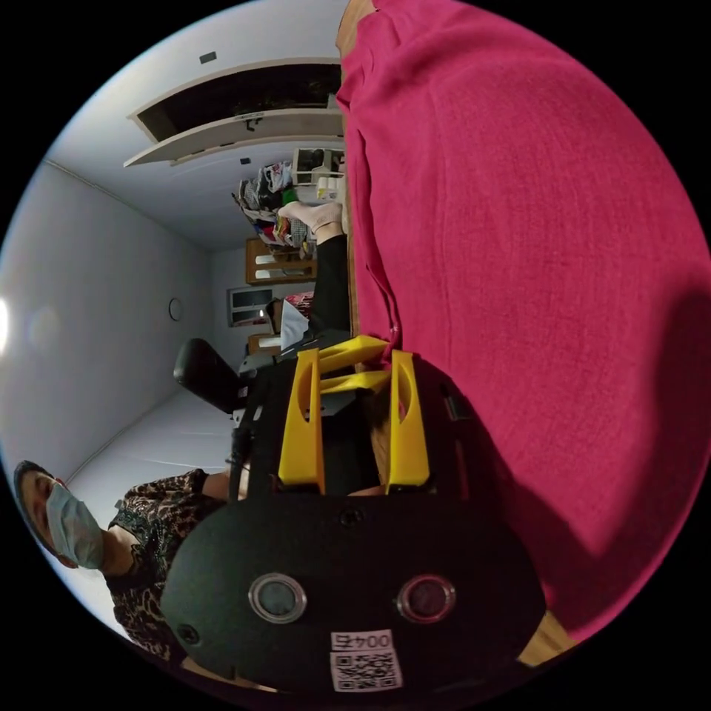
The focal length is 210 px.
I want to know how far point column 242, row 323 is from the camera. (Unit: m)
approximately 4.70 m
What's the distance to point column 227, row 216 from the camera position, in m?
approximately 2.78 m
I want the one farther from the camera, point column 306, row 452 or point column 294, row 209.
point column 294, row 209
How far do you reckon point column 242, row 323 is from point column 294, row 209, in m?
approximately 4.88 m
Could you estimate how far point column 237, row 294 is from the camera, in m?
approximately 4.53 m
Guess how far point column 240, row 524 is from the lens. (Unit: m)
approximately 0.04 m
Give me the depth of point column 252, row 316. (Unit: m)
approximately 4.71 m
